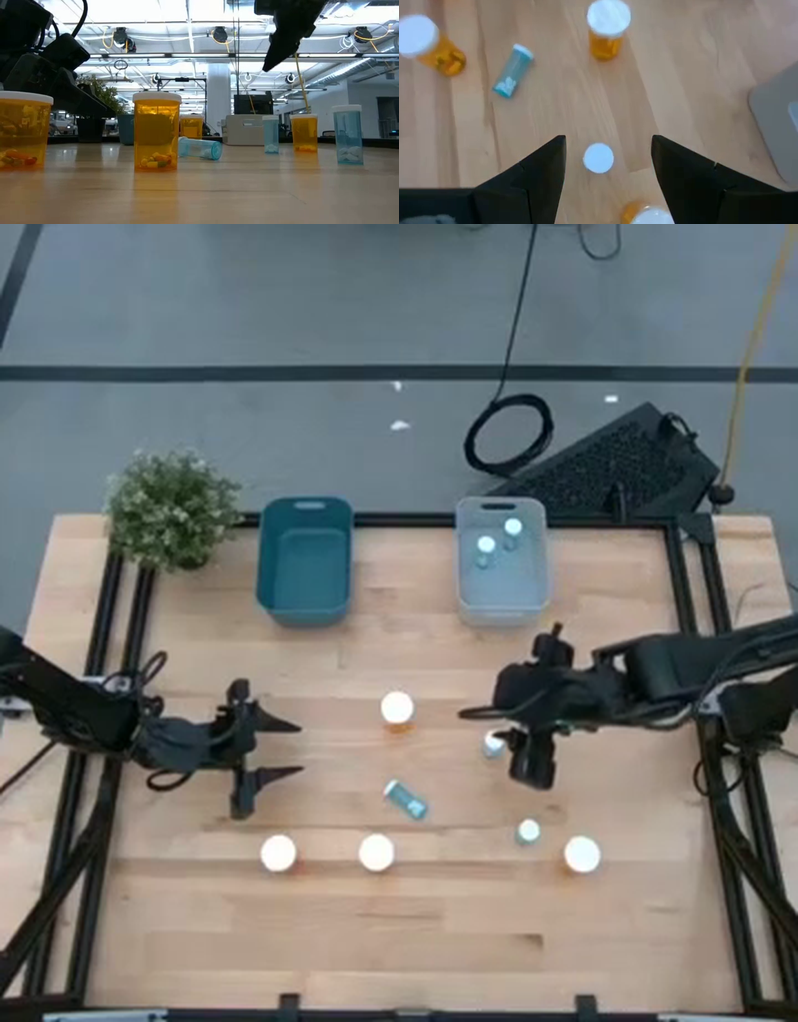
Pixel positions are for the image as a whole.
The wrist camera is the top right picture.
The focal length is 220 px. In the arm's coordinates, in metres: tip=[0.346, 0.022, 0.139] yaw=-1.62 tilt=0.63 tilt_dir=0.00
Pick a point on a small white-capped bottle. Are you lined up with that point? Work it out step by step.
Small white-capped bottle: at (598, 156)
Going straight down, the gripper lands at: (601, 153)
Gap right in the picture ≈ -0.003 m
Gap up in the picture ≈ -0.003 m
Picture right, in the arm's axes = (cos(yaw), sin(yaw)) = (cos(-1.62), sin(-1.62)) = (-0.049, -0.999)
Picture up, in the arm's axes = (-sin(yaw), cos(yaw)) = (0.999, -0.049)
Move = gap right · picture right + gap up · picture up = -0.003 · (-0.049, -0.999) + (-0.003) · (0.999, -0.049) = (-0.003, 0.003) m
Goal = tip + move = (0.346, 0.022) + (-0.003, 0.003) = (0.343, 0.025) m
Length of the move = √((-0.003)² + 0.003²) = 0.004 m
Lined up (within 0.02 m)? 0.004 < 0.02, so yes
